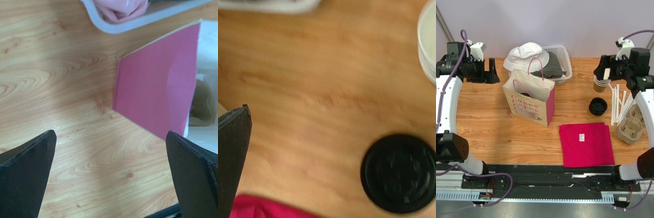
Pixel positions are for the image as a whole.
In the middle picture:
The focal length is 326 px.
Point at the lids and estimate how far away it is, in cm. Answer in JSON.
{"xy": [401, 173], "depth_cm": 37.2}
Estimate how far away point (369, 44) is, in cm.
46.0
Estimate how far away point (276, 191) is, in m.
0.438
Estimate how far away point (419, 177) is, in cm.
36.6
